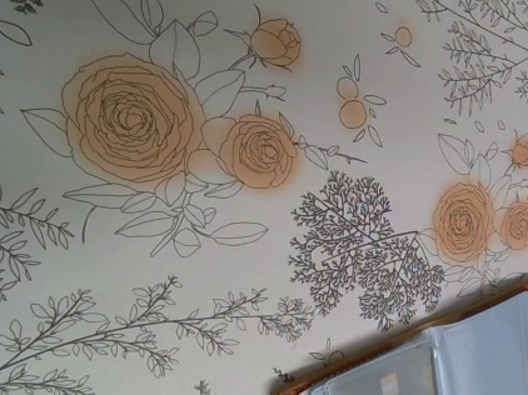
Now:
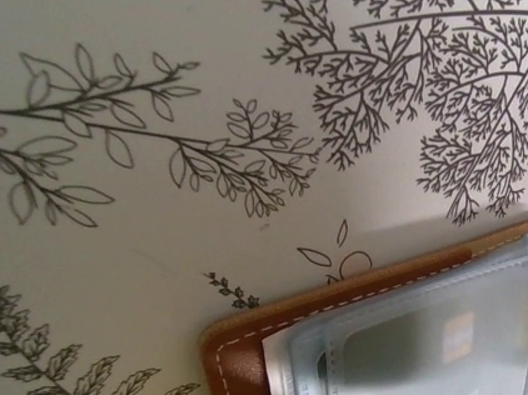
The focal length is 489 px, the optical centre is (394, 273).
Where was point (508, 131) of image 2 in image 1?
[401, 285]
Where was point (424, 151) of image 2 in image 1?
[361, 302]
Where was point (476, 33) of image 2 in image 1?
[376, 249]
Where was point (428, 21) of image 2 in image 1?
[353, 251]
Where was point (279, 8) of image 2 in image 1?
[294, 262]
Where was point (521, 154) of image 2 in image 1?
[410, 293]
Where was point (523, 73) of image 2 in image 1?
[403, 258]
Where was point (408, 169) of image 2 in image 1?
[355, 310]
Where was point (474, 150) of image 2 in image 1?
[385, 296]
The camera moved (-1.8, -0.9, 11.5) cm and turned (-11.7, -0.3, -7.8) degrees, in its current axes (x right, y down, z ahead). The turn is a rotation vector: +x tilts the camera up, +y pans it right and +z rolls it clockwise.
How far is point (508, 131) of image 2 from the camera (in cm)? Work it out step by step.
In image 1: (401, 285)
Lens distortion: small
With the camera's turn undone = (401, 285) rotated by (11.7, 0.3, 7.8) degrees = (409, 186)
Disparity in x = 409 - 508 = -99 px
Pixels from centre = 409 - 394 = 15 px
Depth = (focal length * move right - pixels from centre * move ahead) / disparity = (489 * (-1.8) - 15 * 11.5) / (-99) = (-880.2 - 172.5) / (-99) = -1052.7 / (-99) = 10.6 cm
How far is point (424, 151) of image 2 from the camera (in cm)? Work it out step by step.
In image 1: (361, 302)
Lens distortion: small
With the camera's turn undone = (361, 302) rotated by (11.7, 0.3, 7.8) degrees = (366, 197)
Disparity in x = 366 - 424 = -58 px
Pixels from centre = 366 - 394 = -28 px
Depth = (focal length * move right - pixels from centre * move ahead) / disparity = (489 * (-1.8) - (-28) * 11.5) / (-58) = (-880.2 - (-322)) / (-58) = -558.2 / (-58) = 9.6 cm
